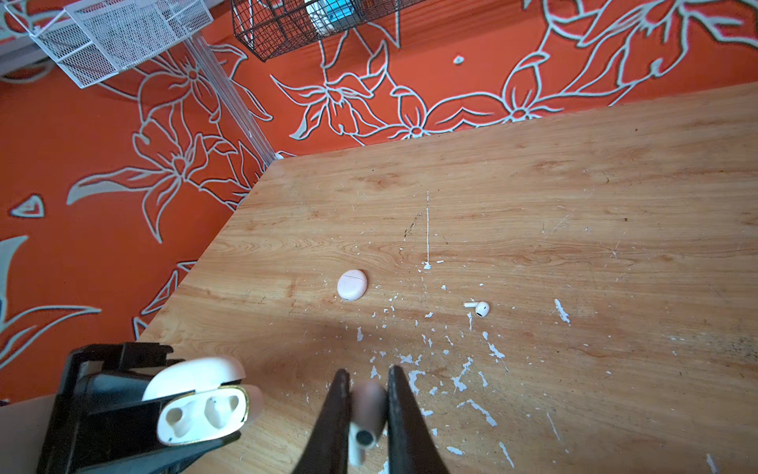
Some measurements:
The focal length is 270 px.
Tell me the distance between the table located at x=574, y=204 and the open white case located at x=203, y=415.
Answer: ~49.4 cm
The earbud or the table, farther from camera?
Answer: Probably the table.
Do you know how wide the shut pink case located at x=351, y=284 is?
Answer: Roughly 5.0 cm.
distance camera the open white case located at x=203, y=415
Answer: About 15.1 cm from the camera.
